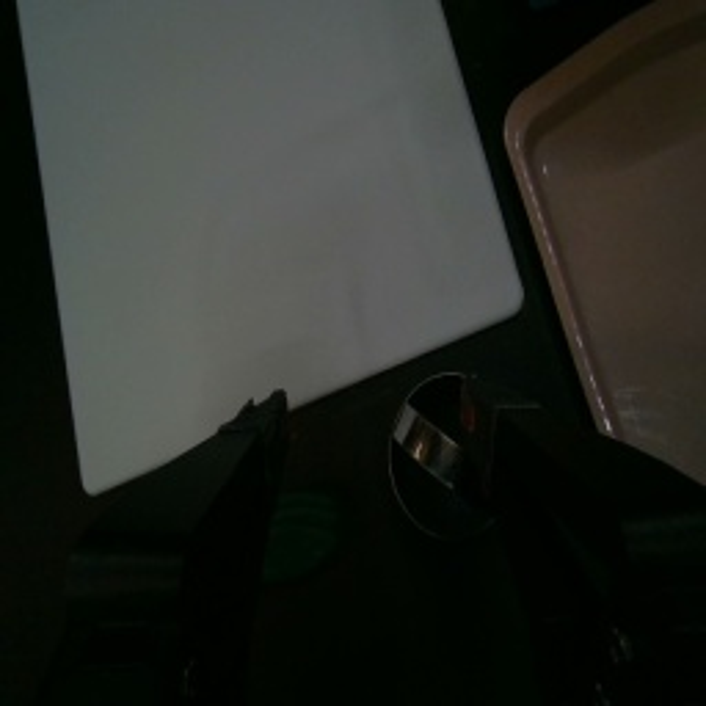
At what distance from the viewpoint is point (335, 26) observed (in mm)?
263

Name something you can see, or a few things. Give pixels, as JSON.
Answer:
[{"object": "white board", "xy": [249, 194]}, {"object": "cookie cutter", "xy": [434, 445]}, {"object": "pink tray", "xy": [632, 194]}]

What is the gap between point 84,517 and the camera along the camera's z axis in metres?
0.27
